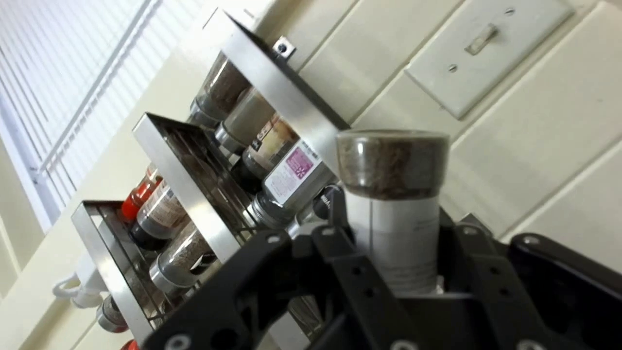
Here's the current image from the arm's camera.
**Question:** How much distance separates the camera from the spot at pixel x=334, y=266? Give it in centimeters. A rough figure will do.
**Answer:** 10 cm.

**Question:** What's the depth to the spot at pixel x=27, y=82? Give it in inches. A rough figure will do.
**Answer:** 28 in.

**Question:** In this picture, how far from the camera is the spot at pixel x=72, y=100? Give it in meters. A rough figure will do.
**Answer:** 0.65 m.

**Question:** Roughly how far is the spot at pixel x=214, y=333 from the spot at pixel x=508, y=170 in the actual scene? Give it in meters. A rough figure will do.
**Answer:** 0.28 m.

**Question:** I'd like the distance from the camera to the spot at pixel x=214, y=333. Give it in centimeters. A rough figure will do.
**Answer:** 8 cm.

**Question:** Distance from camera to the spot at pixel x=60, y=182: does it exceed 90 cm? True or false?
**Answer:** False.

